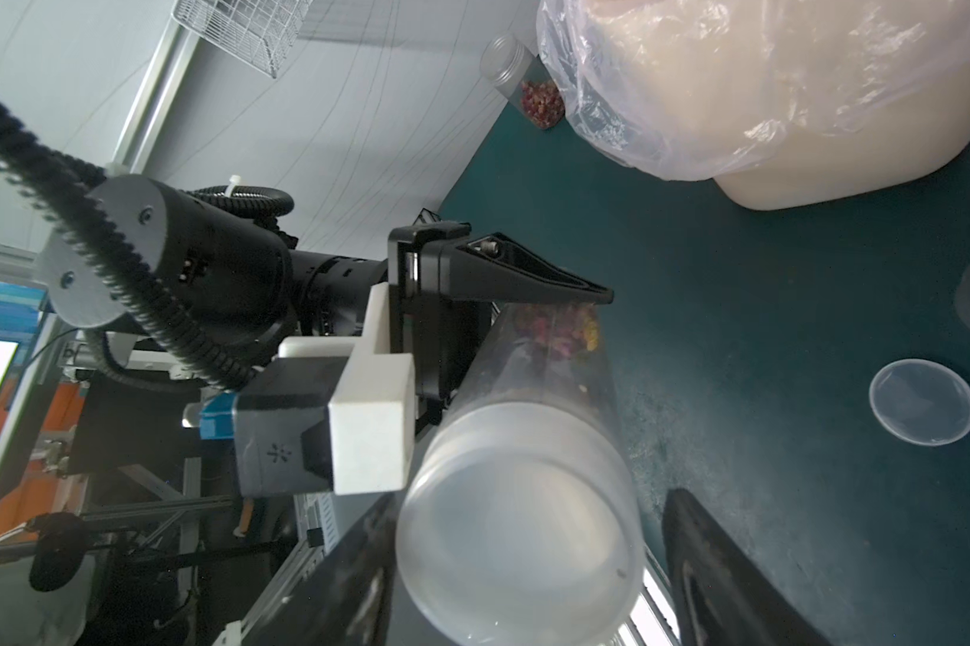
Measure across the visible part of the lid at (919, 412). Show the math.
True span ≈ 5.6 cm
Edge pixels: (910, 442), (936, 363)
Span in pixels = √((936 − 910)² + (442 − 363)²) = 83 px
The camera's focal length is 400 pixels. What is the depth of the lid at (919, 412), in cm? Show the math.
Distance = focal length × true span ÷ span in pixels = 400 × 5.6 ÷ 83 = 27.0 cm
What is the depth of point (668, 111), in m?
0.213
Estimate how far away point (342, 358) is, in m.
0.129
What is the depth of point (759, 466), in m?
0.336
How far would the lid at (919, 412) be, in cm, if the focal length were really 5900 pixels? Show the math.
Distance = focal length × true span ÷ span in pixels = 5900 × 5.6 ÷ 83 = 398.1 cm
